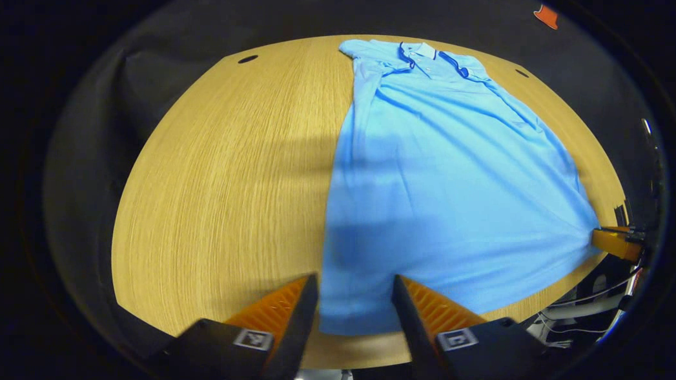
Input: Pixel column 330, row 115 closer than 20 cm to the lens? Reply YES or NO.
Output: NO
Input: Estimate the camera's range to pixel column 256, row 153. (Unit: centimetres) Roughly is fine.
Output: 22 cm
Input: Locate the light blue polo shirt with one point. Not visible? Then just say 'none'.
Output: column 452, row 182
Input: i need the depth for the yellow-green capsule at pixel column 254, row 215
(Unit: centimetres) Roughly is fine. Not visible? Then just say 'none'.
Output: none
